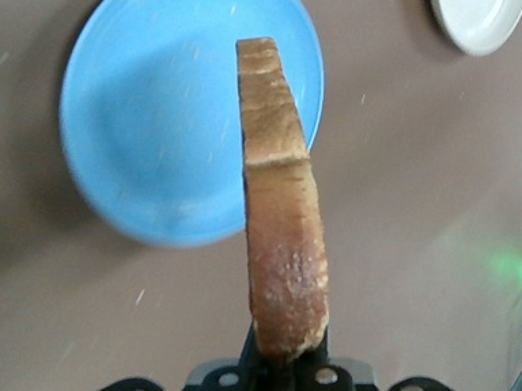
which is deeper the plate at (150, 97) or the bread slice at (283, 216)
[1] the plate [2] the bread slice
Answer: [1] the plate
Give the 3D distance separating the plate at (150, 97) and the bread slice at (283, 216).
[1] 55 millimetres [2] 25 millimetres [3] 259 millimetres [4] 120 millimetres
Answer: [3] 259 millimetres
